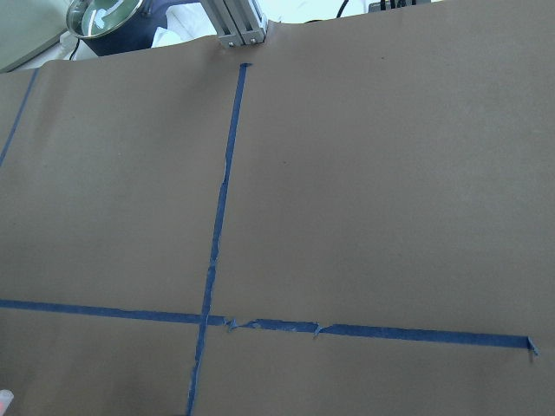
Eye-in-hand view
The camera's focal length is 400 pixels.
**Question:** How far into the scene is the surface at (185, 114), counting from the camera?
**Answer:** Looks like 55.3 cm.

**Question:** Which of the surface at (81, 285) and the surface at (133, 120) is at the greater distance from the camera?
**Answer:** The surface at (133, 120) is more distant.

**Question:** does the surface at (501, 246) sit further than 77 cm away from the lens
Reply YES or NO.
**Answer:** NO

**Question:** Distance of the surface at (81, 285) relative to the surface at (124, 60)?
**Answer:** Close to 35.9 cm.

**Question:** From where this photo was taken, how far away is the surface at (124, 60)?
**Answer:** 63.6 cm or so.

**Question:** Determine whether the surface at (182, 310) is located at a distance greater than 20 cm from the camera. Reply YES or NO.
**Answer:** YES

